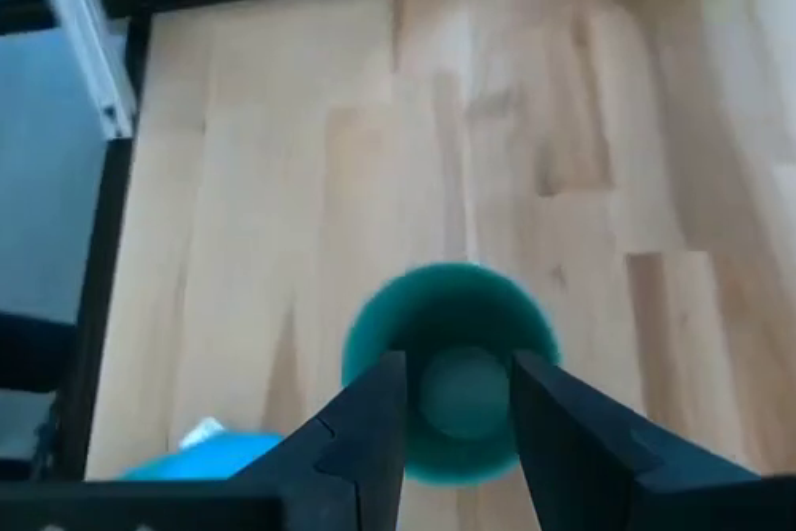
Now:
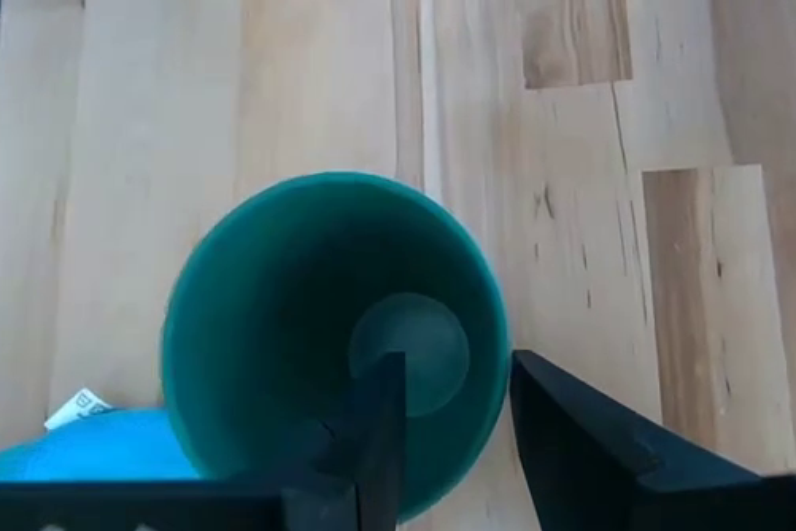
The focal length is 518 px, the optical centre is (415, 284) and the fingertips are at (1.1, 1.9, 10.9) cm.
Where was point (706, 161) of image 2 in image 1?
[667, 247]
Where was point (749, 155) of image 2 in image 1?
[698, 243]
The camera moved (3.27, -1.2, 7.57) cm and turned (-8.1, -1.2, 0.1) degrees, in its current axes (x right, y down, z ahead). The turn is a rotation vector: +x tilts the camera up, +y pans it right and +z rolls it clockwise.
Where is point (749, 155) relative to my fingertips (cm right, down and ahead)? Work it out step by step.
Same point in image 1: (698, 243)
Lens distortion: small
Without the rotation = (698, 243) rotated by (8.1, 1.2, -0.1) degrees = (719, 166)
Shift in x = 719 - 749 = -30 px
Pixels from centre = 719 - 415 = 304 px
Depth = (focal length * move right - pixels from centre * move ahead) / shift = (518 * 3.27 - 304 * 7.57) / (-30) = (1693.86 - 2301.28) / (-30) = -607.42 / (-30) = 20.2 cm
Right of the camera = (x - centre x) * depth / focal length = (749 - 415) * 20.2 / 518 = 13.0 cm
Down from the camera = (y - centre y) * depth / focal length = (155 - 284) * 20.2 / 518 = -5.0 cm
Offset = (right, down, depth) - fingertips = (13.0, -5.0, 20.2) - (1.1, 1.9, 10.9) = (11.9, -6.9, 9.3) cm
Between the fingers? no
